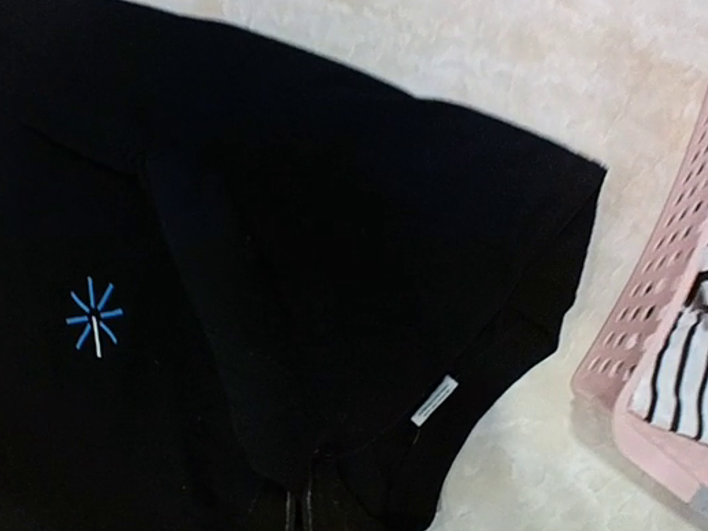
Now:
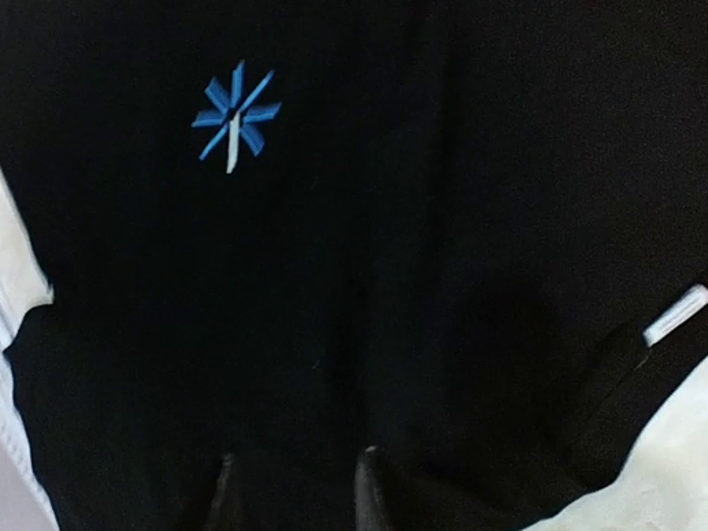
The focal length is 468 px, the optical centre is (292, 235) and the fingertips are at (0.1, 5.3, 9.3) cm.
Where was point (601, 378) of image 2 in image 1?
[389, 455]
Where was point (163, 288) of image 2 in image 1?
[69, 446]
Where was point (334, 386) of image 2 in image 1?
[199, 498]
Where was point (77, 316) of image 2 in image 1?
[9, 478]
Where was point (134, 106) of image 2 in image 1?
[21, 309]
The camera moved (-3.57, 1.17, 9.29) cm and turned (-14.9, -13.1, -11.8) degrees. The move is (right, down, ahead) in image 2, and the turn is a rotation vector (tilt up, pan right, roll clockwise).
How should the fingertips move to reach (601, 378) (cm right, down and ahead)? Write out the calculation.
In image 1: (389, 455)
Lens distortion: too large to triangulate
Depth ≈ 15.7 cm
Right of the camera ≈ 12.7 cm
Down from the camera ≈ 5.9 cm
From the fingertips = (right, down, depth) - fingertips = (12.7, 5.9, 15.7) - (0.1, 5.3, 9.3) = (12.6, 0.6, 6.4) cm
Between the fingers? no
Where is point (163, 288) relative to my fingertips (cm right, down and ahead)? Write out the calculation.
In image 1: (69, 446)
Lens distortion: too large to triangulate
Depth ≈ 25.6 cm
Right of the camera ≈ -7.3 cm
Down from the camera ≈ 3.0 cm
From the fingertips = (right, down, depth) - fingertips = (-7.3, 3.0, 25.6) - (0.1, 5.3, 9.3) = (-7.4, -2.3, 16.3) cm
Between the fingers? no
